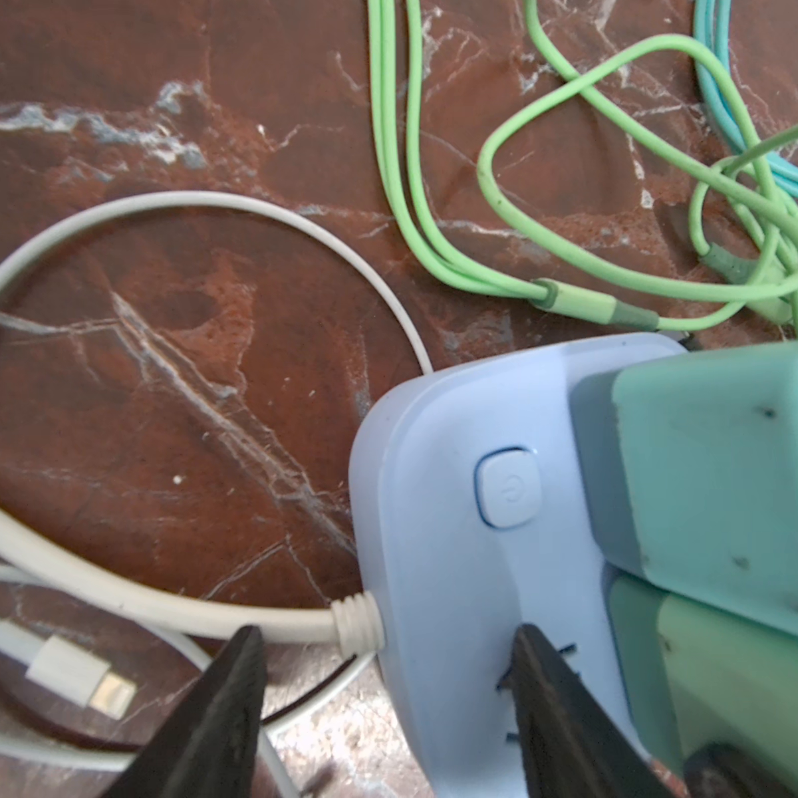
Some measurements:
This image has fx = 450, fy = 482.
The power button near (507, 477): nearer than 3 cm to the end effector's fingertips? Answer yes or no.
no

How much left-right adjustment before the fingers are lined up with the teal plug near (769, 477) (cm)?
About 5.6 cm to the right, I think.

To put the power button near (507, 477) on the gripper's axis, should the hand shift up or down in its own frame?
Move the gripper up.

